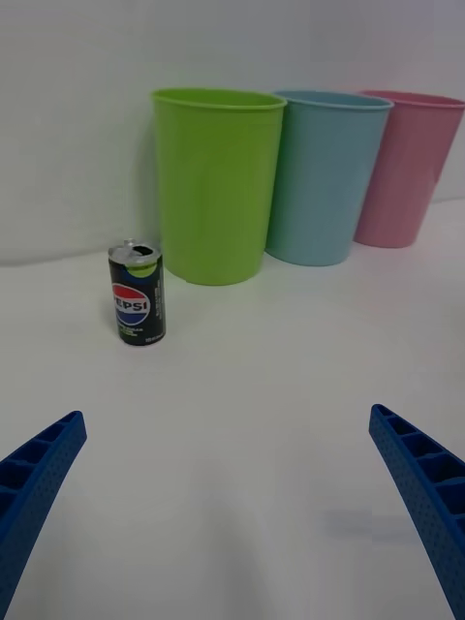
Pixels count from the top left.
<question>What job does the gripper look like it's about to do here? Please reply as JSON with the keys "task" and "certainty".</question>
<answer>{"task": "possibly picking up the drink can and dropping it into one of the bins", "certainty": "moderate, as nothing is being held yet"}</answer>
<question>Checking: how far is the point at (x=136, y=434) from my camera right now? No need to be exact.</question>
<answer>307 mm</answer>
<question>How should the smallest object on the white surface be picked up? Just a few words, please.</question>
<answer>Gently, upright, without crushing it</answer>
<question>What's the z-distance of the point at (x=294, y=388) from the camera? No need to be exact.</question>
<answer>357 mm</answer>
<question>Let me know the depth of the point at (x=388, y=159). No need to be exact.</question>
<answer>573 mm</answer>
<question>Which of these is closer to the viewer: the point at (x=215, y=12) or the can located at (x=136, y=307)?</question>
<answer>the can located at (x=136, y=307)</answer>
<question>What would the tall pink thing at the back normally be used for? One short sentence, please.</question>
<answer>It is normally used for holding rubbish or other waste.</answer>
